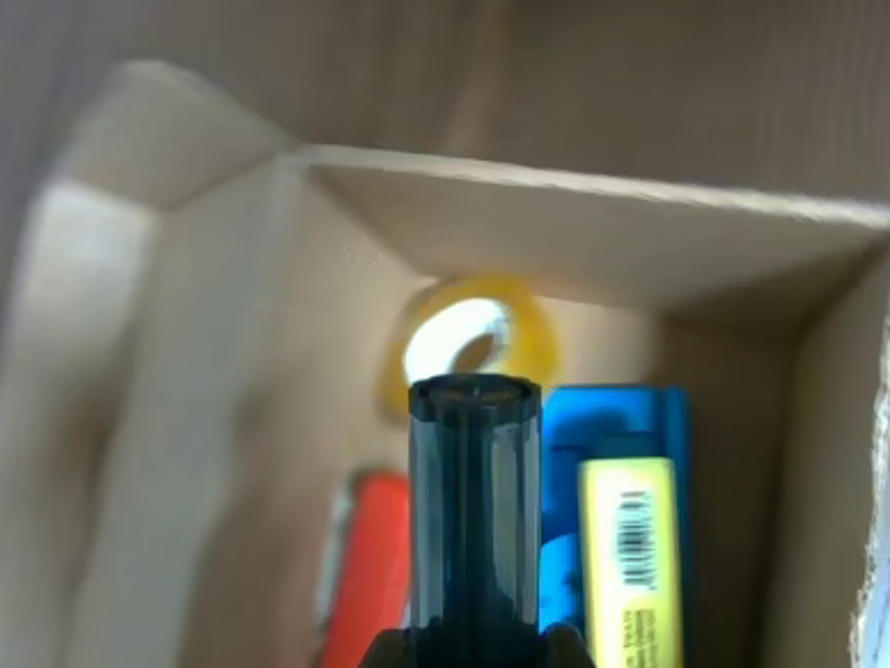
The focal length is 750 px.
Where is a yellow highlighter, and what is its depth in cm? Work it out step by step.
Location: (627, 485)
Edge pixels: (585, 602), (679, 598)
Size in pixels = √((679 − 585)² + (602 − 598)²) = 94 px
Real size ≈ 2.6 cm
Distance from the camera = focal length × real size / size in pixels = 750 × 2.6 / 94 = 20.7 cm
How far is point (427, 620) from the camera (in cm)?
8.0
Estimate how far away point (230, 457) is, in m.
0.176
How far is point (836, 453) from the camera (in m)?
0.171
